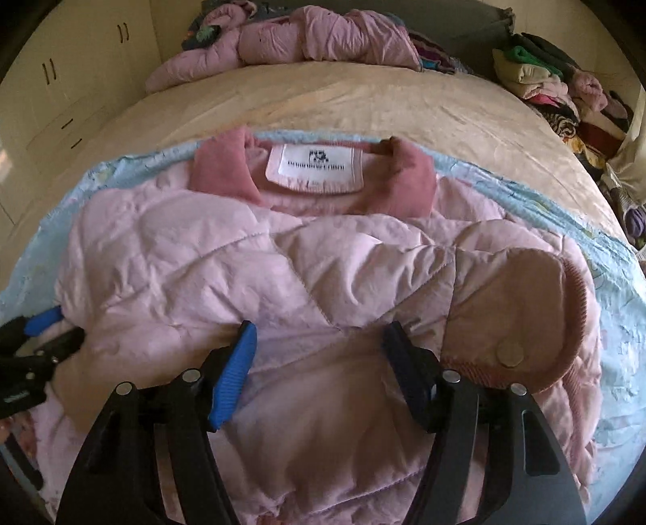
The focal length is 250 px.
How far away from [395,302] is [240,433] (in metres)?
0.082

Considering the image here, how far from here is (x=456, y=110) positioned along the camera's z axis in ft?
1.458

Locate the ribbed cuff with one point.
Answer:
(573, 299)

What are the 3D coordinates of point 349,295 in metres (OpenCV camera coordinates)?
(0.012, 0.013, 0.102)

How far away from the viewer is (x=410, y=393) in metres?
0.070

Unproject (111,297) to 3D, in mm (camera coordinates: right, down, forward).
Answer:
(-115, 18, 99)

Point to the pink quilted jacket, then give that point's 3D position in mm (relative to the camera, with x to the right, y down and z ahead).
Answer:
(283, 267), at (-17, 1, 111)

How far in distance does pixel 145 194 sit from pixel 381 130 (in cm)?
33.4

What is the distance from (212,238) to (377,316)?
89 mm

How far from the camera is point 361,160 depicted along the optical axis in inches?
9.01

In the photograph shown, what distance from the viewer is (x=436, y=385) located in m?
0.066

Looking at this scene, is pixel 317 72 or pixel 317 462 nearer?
pixel 317 462

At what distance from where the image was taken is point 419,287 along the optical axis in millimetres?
104

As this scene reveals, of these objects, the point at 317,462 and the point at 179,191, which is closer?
the point at 317,462

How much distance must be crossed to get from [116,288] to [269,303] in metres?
0.091

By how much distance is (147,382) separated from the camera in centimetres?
7.7

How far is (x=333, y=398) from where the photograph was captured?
0.081 meters

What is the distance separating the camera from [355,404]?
3.13 inches

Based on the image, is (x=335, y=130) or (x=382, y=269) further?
(x=335, y=130)
